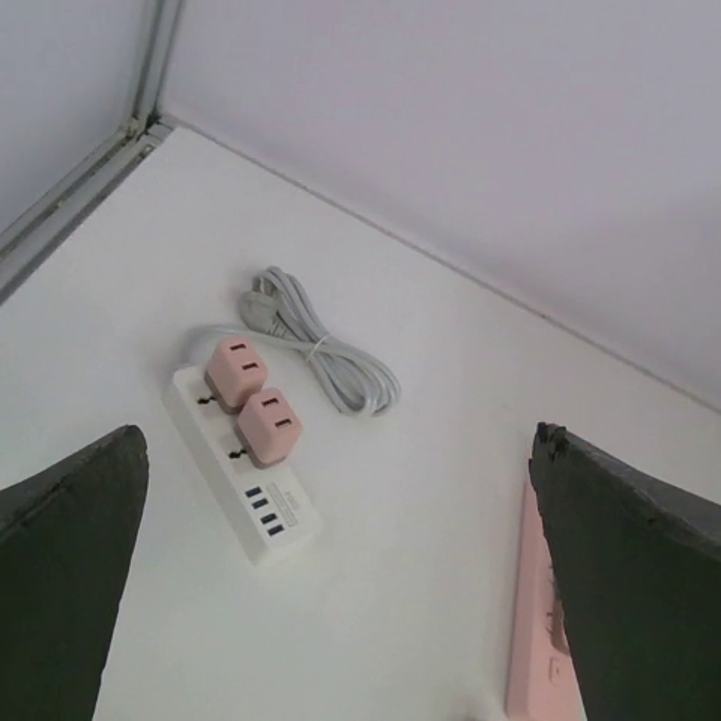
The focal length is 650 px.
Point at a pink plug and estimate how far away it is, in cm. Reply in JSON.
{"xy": [269, 428], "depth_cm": 43.7}
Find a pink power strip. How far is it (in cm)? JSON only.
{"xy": [543, 684], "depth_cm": 45.9}
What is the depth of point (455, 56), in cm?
64.2
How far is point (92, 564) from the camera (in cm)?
11.6
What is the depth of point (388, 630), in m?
0.465
